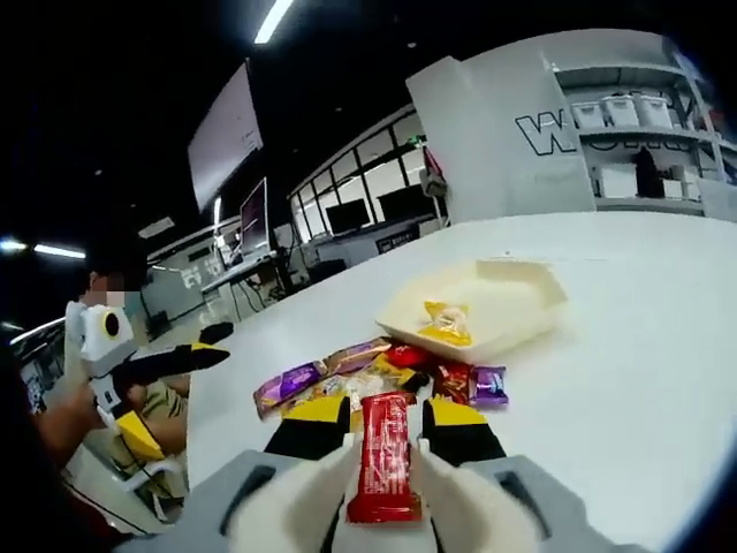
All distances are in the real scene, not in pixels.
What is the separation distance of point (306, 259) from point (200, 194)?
387.7cm

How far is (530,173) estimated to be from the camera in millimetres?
1967

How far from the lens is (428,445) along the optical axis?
7.0cm

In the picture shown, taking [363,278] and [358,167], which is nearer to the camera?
[363,278]

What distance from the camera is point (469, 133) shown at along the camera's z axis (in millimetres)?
2126

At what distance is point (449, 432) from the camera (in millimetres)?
73

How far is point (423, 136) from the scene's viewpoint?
314.7 cm

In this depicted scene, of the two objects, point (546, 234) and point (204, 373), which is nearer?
point (204, 373)

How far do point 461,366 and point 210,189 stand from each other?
102.9 centimetres

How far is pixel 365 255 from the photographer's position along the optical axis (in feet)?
7.979

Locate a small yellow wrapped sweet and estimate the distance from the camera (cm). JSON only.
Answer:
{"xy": [447, 323], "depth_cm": 22.5}

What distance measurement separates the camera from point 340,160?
4.404m

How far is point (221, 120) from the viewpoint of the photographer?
53.6 cm

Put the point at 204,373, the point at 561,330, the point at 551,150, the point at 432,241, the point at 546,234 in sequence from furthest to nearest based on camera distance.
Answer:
the point at 551,150 > the point at 432,241 > the point at 546,234 > the point at 204,373 > the point at 561,330

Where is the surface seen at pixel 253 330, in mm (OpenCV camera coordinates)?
(-276, 86, 464)

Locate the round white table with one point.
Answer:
(646, 346)

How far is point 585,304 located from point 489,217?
252.3cm

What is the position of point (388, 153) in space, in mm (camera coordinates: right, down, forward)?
(92, -2319, 3696)

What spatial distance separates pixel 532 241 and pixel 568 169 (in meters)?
2.158
